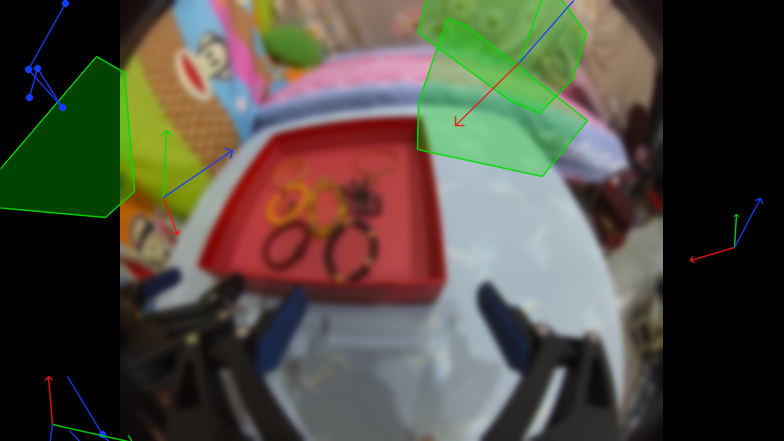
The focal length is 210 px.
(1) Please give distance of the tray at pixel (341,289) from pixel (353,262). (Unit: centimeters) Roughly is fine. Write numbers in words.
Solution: Five centimetres
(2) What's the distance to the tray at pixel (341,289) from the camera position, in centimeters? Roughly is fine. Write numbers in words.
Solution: Fourteen centimetres
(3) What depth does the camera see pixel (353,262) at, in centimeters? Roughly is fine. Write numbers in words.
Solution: Nineteen centimetres
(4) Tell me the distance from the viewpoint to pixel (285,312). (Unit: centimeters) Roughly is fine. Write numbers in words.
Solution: Eight centimetres
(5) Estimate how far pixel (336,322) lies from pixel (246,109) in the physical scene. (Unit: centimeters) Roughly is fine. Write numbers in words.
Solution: Fifty-nine centimetres
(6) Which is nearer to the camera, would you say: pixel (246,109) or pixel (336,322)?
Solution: Pixel (336,322)
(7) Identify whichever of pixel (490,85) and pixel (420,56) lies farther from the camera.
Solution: Pixel (420,56)
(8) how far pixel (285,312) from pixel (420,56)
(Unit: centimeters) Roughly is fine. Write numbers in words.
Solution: One hundred eight centimetres
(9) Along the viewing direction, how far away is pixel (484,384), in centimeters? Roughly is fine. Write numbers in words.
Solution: Twelve centimetres
